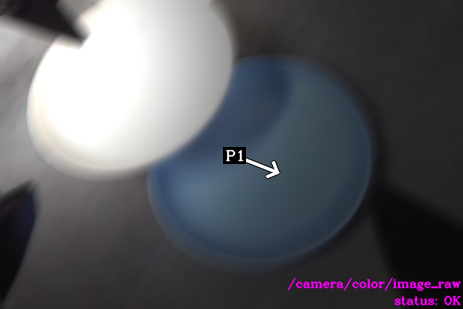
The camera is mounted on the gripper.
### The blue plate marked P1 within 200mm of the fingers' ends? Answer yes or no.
no

